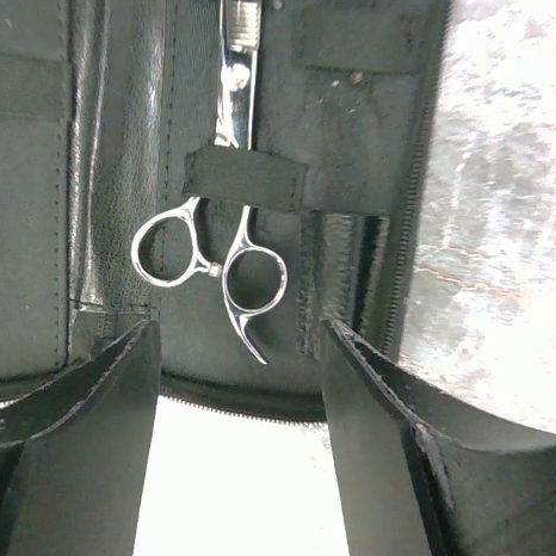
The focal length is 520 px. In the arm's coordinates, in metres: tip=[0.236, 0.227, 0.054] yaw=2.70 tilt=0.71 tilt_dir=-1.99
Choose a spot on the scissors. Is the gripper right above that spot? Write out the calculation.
Scissors: pixel (238, 12)
Spot straight below the gripper: (243, 302)
Gap right in the picture ≈ -0.001 m
Gap up in the picture ≈ 0.097 m
Picture right, in the arm's axes = (cos(yaw), sin(yaw)) = (cos(2.70), sin(2.70)) = (-0.904, 0.427)
Picture up, in the arm's axes = (-sin(yaw), cos(yaw)) = (-0.427, -0.904)
Move = gap right * picture right + gap up * picture up = -0.001 * (-0.904, 0.427) + 0.097 * (-0.427, -0.904) = (-0.041, -0.088) m
Target = tip + move = (0.236, 0.227) + (-0.041, -0.088) = (0.195, 0.139) m
Length of the move = sqrt((-0.041)^2 + (-0.088)^2) = 0.097 m
Lined up (within 0.02 m)? 0.097 >= 0.02, so no
